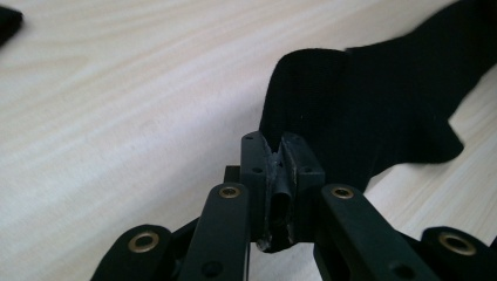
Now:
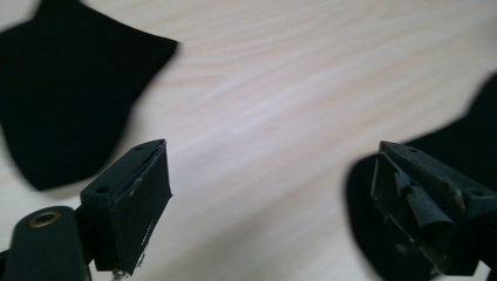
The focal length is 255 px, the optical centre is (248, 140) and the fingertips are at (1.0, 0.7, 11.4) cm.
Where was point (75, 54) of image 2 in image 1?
out of view
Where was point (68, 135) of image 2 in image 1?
out of view
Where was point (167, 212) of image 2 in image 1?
out of view
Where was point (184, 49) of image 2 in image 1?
[33, 22]
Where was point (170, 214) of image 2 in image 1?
out of view
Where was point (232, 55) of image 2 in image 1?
[104, 28]
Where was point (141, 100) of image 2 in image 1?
out of view
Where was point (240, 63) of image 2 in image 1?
[114, 39]
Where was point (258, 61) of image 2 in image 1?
[139, 35]
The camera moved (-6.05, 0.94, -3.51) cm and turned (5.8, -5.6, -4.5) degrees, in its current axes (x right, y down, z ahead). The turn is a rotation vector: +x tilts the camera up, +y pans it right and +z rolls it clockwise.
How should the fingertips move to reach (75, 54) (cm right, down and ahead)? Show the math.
In image 1: out of view, so can't triangulate
Depth by eye ≈ 19.8 cm
Right of the camera ≈ -13.6 cm
Down from the camera ≈ -6.8 cm
Offset = (right, down, depth) − fingertips = (-13.6, -6.8, 19.8) − (1.0, 0.7, 11.4) = (-14.6, -7.5, 8.4) cm
Would closing now pinch that exact spot? no
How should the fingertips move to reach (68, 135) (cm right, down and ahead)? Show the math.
In image 1: out of view, so can't triangulate
Depth by eye ≈ 16.6 cm
Right of the camera = (x − centre x) × depth ÷ focal length = (68 − 248) × 16.6 ÷ 255 = -11.7 cm
Down from the camera = (y − centre y) × depth ÷ focal length = (135 − 140) × 16.6 ÷ 255 = -0.3 cm
Offset = (right, down, depth) − fingertips = (-11.7, -0.3, 16.6) − (1.0, 0.7, 11.4) = (-12.7, -1.0, 5.2) cm
Would closing now pinch that exact spot? no
